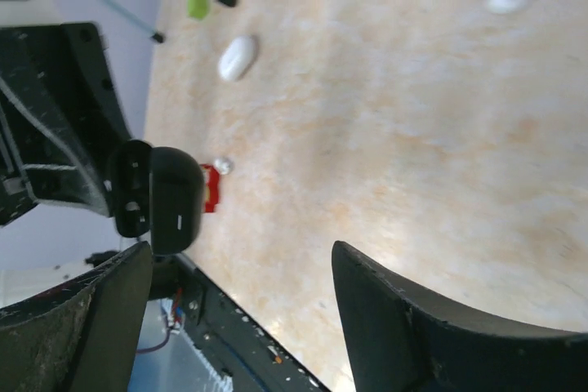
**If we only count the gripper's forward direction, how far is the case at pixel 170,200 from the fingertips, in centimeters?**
2.8

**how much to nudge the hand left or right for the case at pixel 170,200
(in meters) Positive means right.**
-0.035

